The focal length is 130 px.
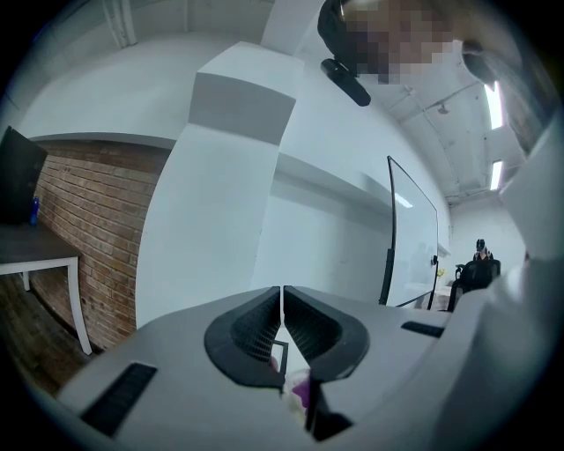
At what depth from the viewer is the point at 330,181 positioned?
2.309 ft

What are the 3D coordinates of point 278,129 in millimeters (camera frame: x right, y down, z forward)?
(-12, -380, 477)

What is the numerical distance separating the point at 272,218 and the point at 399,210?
71.7 centimetres

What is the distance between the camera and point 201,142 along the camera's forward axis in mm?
424

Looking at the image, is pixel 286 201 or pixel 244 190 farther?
pixel 286 201

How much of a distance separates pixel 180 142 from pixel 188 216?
0.306 meters

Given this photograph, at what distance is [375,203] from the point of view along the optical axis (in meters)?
0.806

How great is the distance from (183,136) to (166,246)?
0.428 m

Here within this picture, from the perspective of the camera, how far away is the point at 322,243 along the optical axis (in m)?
0.755

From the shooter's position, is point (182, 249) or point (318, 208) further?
point (318, 208)

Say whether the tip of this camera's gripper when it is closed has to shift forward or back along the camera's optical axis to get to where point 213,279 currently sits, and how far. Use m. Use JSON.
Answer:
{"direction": "forward", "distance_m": 0.284}

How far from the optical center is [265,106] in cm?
40.9

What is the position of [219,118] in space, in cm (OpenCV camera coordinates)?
(-24.3, -41.7, 42.1)

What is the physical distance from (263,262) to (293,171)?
49.7cm

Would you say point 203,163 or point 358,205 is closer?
point 203,163

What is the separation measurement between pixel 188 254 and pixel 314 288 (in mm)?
662

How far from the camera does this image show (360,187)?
0.701 meters

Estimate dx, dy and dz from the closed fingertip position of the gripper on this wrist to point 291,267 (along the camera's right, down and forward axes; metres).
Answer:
(0.047, 0.183, 0.573)

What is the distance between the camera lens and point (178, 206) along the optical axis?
383 millimetres

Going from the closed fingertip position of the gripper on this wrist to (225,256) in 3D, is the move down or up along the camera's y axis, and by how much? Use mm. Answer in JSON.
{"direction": "down", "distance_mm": 59}

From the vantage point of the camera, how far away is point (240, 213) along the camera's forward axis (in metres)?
0.445

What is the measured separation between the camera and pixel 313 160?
0.608 metres

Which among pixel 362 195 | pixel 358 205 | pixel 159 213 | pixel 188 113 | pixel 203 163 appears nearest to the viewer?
pixel 159 213

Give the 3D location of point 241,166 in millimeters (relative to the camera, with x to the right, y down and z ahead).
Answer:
(-146, -213, 464)

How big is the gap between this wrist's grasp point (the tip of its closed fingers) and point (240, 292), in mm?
384

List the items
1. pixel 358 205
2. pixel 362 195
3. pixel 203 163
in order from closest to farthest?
pixel 203 163, pixel 362 195, pixel 358 205

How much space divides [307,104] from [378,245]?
114.5cm
